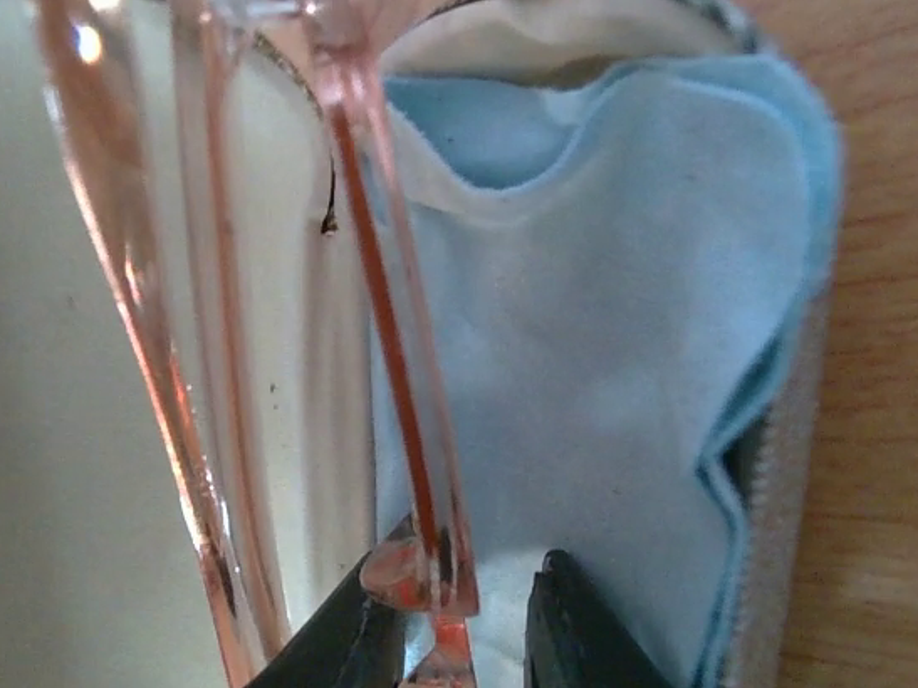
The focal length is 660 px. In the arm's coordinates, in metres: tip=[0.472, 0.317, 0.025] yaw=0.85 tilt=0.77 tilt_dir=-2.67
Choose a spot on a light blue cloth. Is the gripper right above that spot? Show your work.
Light blue cloth: pixel (623, 230)
Going straight down, the gripper lands at: (500, 558)
Gap right in the picture ~ 0.017 m
Gap up in the picture ~ 0.049 m
Picture right, in the arm's axes = (cos(yaw), sin(yaw)) = (cos(0.85), sin(0.85)) = (0.660, 0.751)
Picture up, in the arm's axes = (-sin(yaw), cos(yaw)) = (-0.751, 0.660)
Move = gap right * picture right + gap up * picture up = 0.017 * (0.660, 0.751) + 0.049 * (-0.751, 0.660) = (-0.026, 0.045) m
Goal = tip + move = (0.472, 0.317) + (-0.026, 0.045) = (0.446, 0.362) m
Length of the move = sqrt((-0.026)**2 + 0.045**2) = 0.052 m
Lined up (within 0.02 m)? 0.052 >= 0.02, so no
